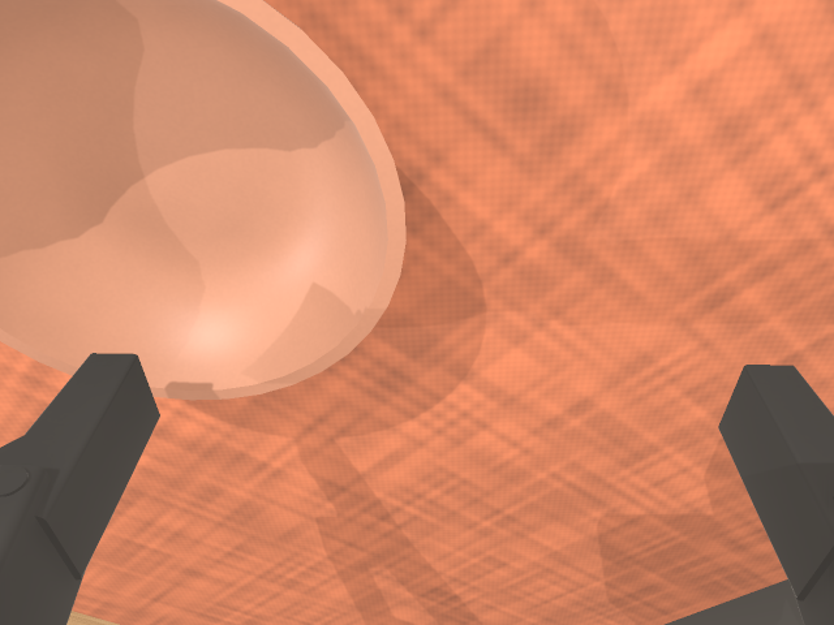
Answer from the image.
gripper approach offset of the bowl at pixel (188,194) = 0.027 metres.
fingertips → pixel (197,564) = 0.160 metres.
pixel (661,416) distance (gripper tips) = 0.089 metres.
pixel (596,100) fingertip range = 0.060 metres.
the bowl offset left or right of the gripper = Left 0.048 metres.
